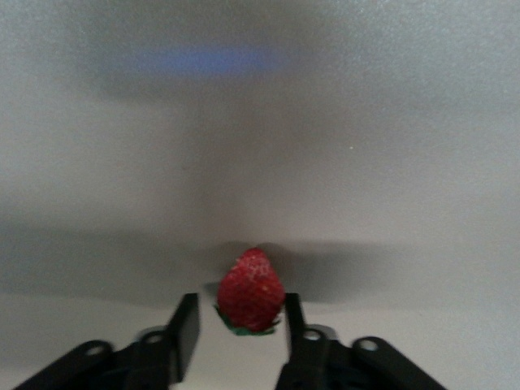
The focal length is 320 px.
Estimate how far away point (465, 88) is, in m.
0.116
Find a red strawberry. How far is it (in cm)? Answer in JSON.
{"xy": [252, 294], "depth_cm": 14.0}
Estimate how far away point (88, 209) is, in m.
0.146
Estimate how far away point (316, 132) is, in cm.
12.6
